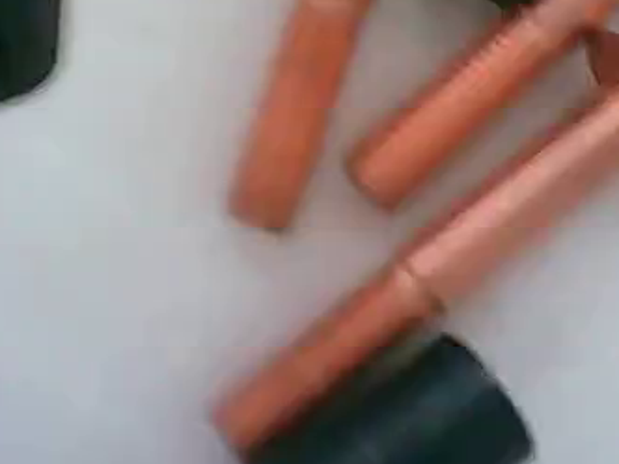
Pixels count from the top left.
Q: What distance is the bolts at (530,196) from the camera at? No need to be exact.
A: 9 in.
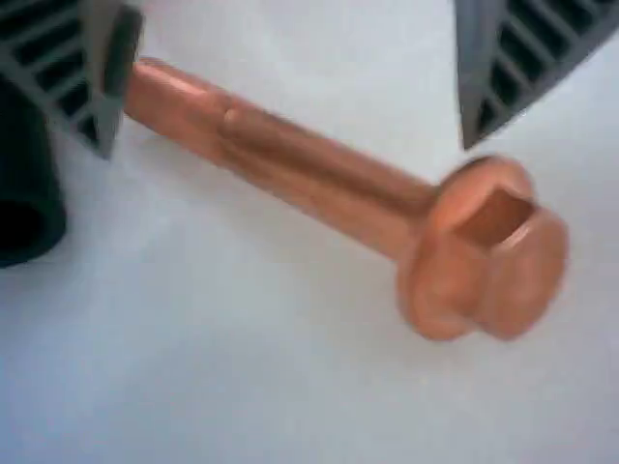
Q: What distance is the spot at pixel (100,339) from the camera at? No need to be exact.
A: 5 in.
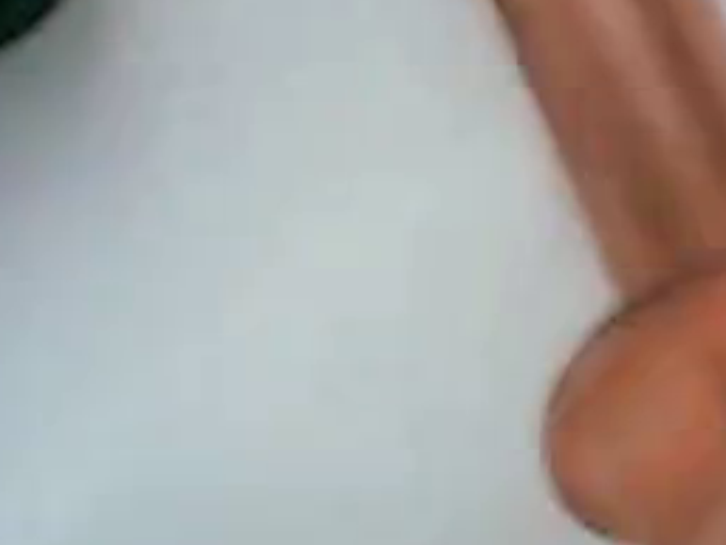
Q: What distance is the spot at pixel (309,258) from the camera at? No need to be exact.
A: 5 in.
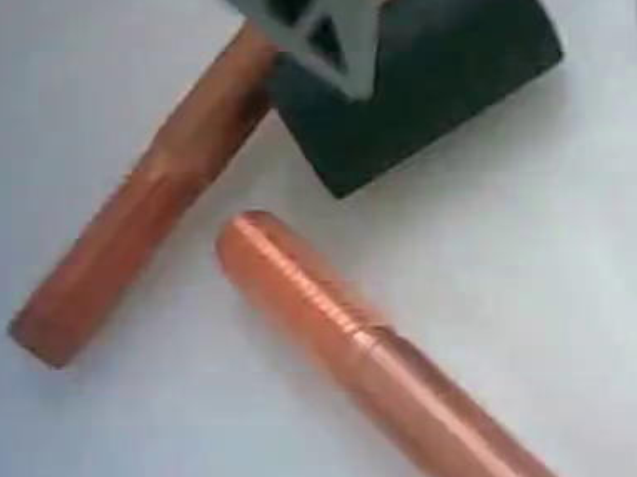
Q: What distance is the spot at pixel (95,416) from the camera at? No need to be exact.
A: 9 in.
